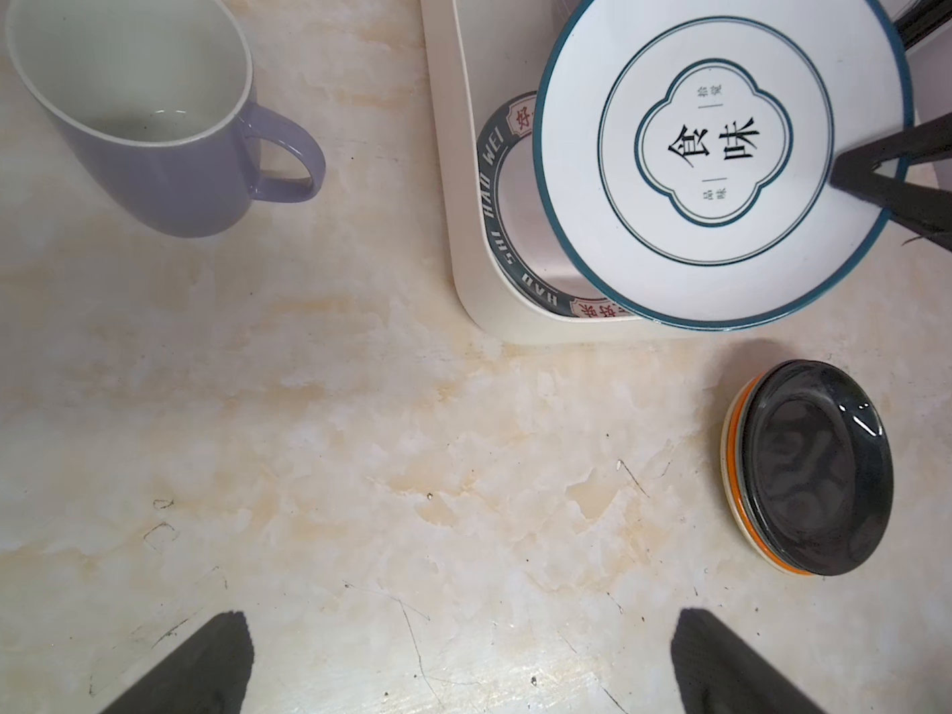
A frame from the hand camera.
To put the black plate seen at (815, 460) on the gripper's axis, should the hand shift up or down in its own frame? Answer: Down
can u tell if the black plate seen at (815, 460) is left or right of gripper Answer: Right
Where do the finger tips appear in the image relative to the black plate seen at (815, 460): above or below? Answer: Below
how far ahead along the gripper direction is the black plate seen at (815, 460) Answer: 23.2cm
